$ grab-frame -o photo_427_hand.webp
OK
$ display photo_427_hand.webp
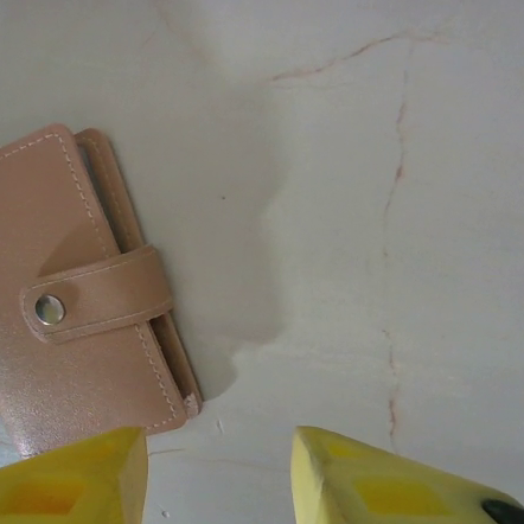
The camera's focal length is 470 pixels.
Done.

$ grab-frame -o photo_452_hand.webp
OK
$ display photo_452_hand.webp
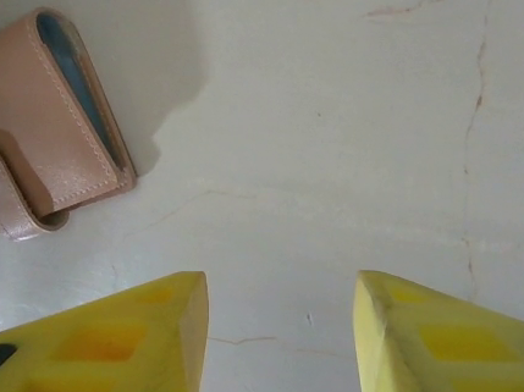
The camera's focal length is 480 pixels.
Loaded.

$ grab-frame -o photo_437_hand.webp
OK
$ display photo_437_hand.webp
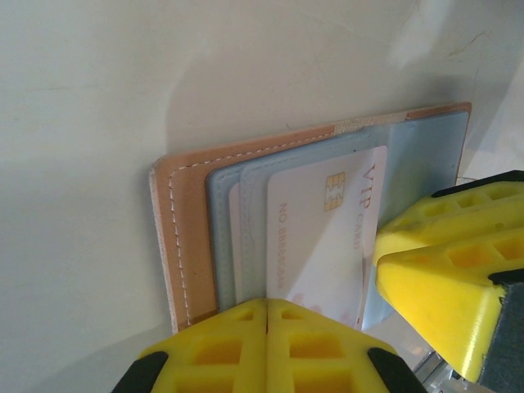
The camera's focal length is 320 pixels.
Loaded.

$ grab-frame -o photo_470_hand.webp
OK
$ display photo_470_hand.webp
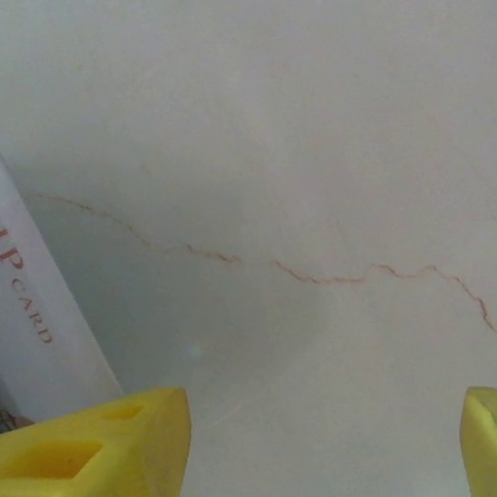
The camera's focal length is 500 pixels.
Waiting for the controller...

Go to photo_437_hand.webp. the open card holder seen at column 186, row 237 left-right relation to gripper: left
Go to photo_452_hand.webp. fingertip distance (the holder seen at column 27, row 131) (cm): 13.2
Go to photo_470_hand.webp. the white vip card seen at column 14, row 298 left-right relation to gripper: left
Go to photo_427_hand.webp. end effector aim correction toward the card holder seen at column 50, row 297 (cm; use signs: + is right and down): (-5.3, -0.4)
